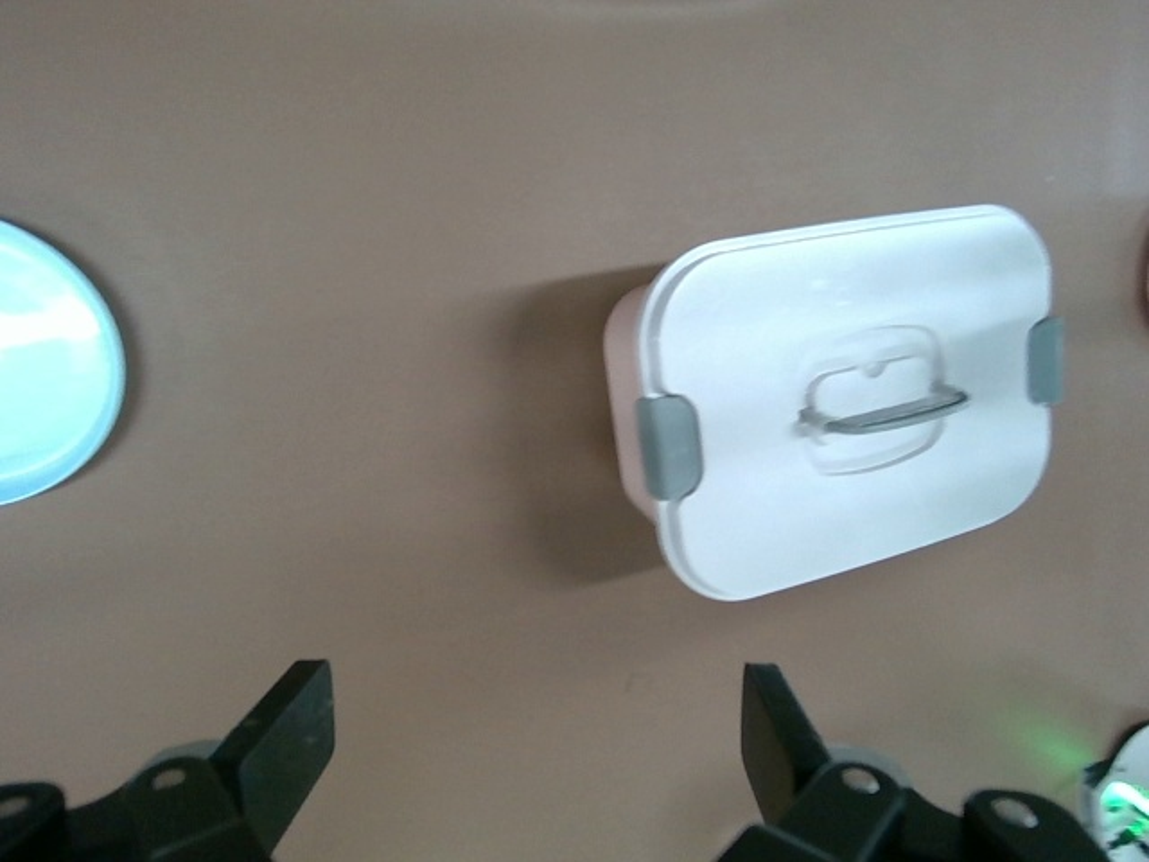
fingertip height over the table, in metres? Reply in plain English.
I'd estimate 0.394 metres.
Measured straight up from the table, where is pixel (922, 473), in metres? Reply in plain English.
Its height is 0.152 metres.
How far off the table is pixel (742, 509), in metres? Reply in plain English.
Its height is 0.154 metres.
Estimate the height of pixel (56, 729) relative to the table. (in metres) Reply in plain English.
It's 0.000 metres up.
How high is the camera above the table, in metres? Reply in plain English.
It's 0.541 metres up.
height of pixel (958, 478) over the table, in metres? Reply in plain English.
Its height is 0.151 metres.
